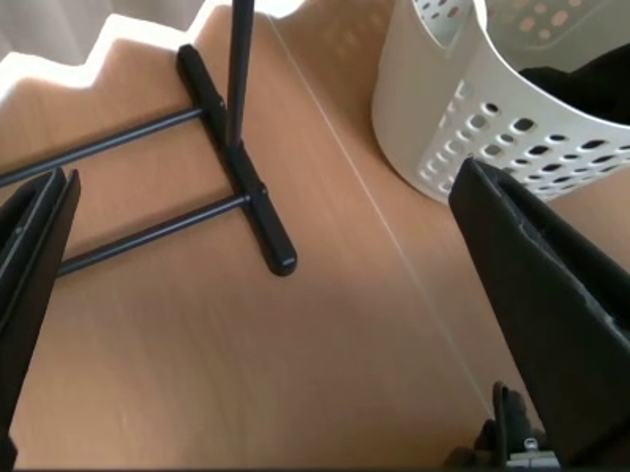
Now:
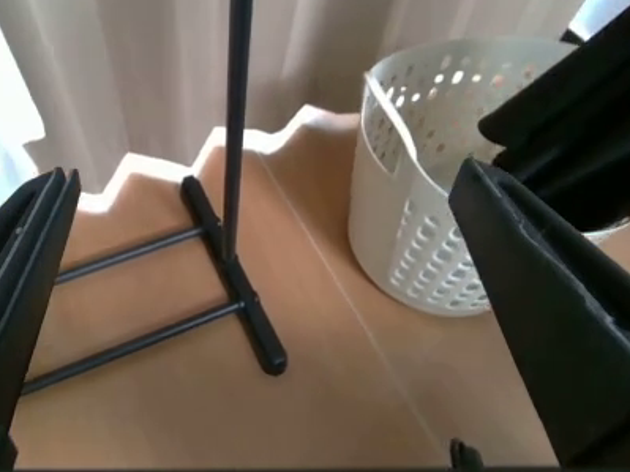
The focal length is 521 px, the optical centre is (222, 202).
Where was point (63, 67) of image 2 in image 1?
out of view
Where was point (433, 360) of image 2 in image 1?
[459, 263]
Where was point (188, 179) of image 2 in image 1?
[185, 48]
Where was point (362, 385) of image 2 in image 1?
[379, 289]
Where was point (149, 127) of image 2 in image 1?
out of view
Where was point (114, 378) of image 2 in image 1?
[104, 279]
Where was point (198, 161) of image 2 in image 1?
[195, 25]
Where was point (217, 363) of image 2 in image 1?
[218, 264]
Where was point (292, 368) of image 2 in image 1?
[303, 269]
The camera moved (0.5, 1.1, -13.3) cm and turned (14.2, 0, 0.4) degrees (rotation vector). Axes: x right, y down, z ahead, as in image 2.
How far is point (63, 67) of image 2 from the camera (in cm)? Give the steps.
In image 1: out of view, so can't triangulate
Depth ≈ 76.4 cm
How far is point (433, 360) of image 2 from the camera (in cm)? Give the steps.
In image 1: (459, 263)
Lens distortion: small
Without the rotation = (459, 263) rotated by (-14.2, 0, -0.4) degrees = (475, 399)
Disparity in x = 475 - 433 = 42 px
Pixels from centre = 475 - 222 = 253 px
Depth = (focal length · move right - pixels from centre · move ahead) / disparity = (521 · 0.5 - 253 · (-13.3)) / 42 = (260.5 - (-3364.9)) / 42 = 3625.4 / 42 = 86.3 cm
